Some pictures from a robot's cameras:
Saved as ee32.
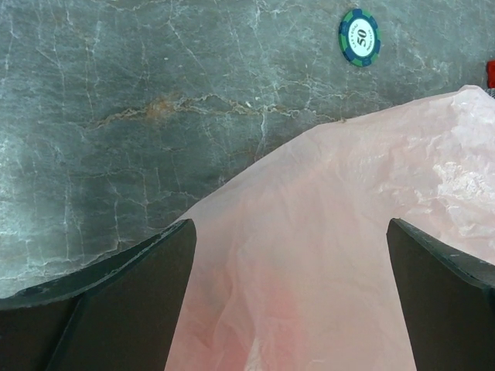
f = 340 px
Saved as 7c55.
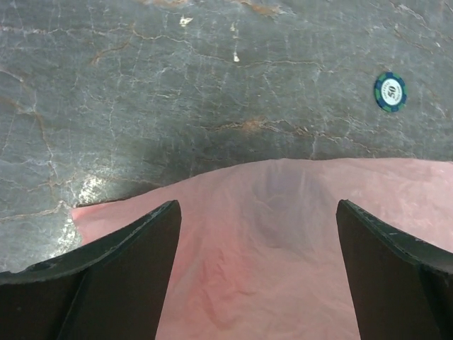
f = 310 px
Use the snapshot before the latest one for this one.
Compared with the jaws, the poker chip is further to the right in the image.
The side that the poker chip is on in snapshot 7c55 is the right.
